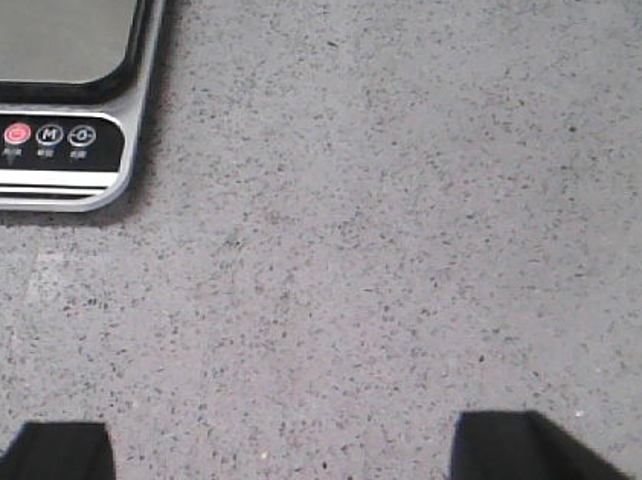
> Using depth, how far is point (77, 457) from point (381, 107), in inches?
11.9 inches
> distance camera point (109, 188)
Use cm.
31.3 centimetres
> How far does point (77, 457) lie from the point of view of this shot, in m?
0.092 metres
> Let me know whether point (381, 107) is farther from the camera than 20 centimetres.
yes
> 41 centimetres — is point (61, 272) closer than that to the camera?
yes
